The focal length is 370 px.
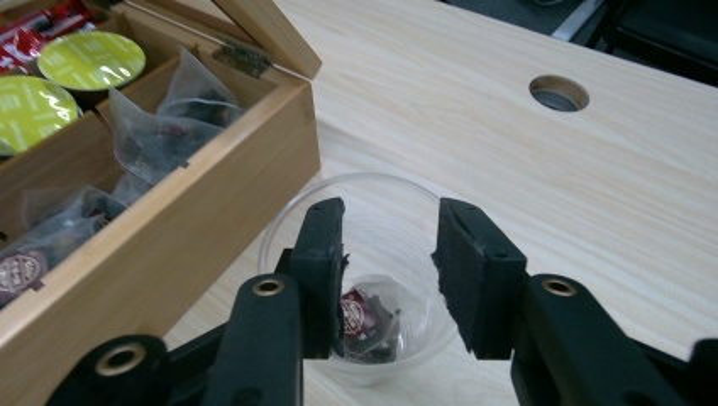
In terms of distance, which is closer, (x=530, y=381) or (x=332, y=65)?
(x=530, y=381)

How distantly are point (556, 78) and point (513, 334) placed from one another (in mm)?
328

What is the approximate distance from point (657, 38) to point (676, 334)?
859 mm

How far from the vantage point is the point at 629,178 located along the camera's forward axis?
264 mm

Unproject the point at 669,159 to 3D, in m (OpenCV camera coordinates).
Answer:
(0.235, -0.032, 0.275)

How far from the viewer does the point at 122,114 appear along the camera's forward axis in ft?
0.59

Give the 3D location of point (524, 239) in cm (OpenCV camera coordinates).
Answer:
(10.6, 2.4, 23.4)

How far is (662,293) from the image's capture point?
0.701 ft

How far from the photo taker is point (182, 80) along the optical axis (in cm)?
20.5

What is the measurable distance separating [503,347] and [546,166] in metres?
0.23

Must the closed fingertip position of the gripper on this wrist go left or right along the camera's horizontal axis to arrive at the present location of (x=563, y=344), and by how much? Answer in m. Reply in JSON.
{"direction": "right", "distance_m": 0.021}

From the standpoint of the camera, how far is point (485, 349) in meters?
0.08

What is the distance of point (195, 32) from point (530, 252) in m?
0.25

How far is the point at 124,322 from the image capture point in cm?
16.6

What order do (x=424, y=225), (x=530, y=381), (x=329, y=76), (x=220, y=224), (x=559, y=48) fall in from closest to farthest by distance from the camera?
1. (x=530, y=381)
2. (x=220, y=224)
3. (x=424, y=225)
4. (x=329, y=76)
5. (x=559, y=48)

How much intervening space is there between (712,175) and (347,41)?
0.32 metres

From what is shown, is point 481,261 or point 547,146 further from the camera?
point 547,146

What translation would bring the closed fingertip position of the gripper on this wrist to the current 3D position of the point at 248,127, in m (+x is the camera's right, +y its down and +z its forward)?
(-0.063, -0.044, 0.070)

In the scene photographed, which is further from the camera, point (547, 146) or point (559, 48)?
point (559, 48)

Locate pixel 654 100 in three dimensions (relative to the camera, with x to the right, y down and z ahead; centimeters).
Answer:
(25.5, -8.8, 31.5)

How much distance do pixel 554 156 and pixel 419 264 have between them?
143mm

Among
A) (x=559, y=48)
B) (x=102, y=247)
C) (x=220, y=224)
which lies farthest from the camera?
(x=559, y=48)

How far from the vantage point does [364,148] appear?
0.28 metres

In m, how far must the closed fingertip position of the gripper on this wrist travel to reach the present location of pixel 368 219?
0.13

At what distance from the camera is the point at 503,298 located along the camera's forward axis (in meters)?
0.07

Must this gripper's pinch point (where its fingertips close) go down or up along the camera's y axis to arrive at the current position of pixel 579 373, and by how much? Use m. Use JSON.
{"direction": "down", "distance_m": 0.016}

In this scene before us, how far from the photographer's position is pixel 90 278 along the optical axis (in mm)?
140
